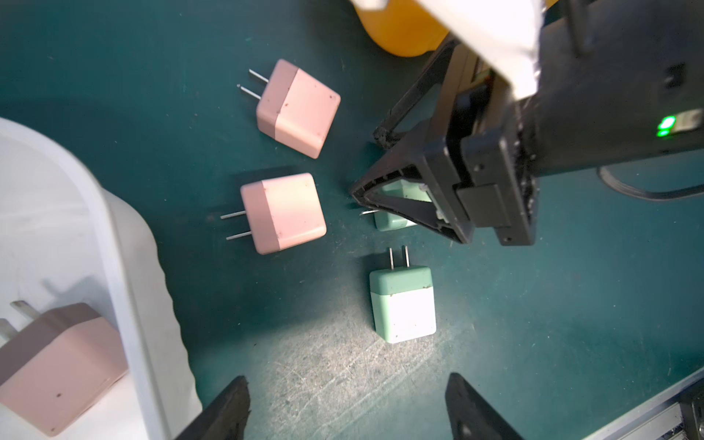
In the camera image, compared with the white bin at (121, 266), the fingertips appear lower.
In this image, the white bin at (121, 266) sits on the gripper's left.
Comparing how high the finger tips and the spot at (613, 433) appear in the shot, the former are higher.
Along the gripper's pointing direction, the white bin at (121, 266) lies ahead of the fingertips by 16 mm.
